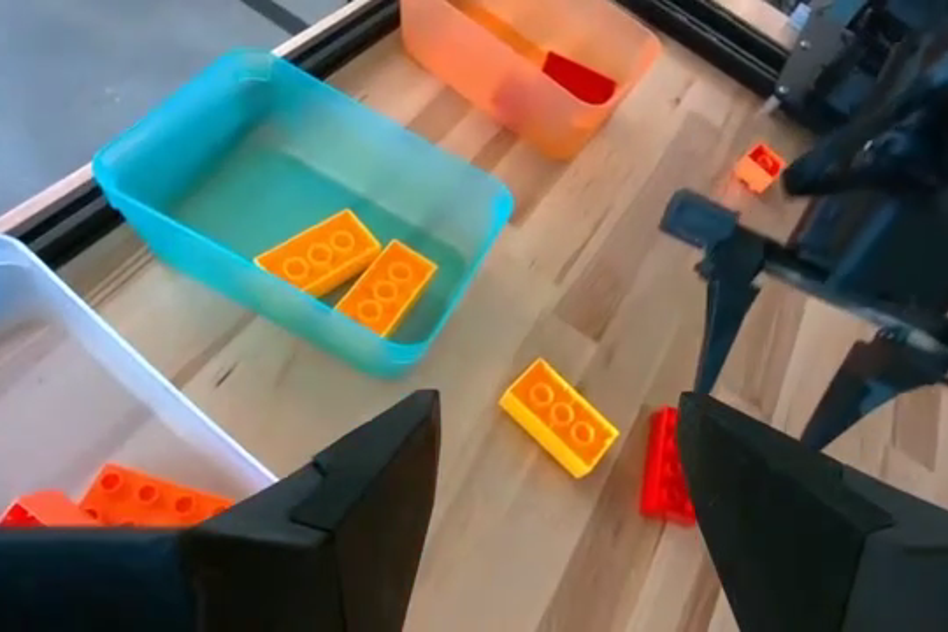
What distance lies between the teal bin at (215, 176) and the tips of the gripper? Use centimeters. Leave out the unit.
33.5
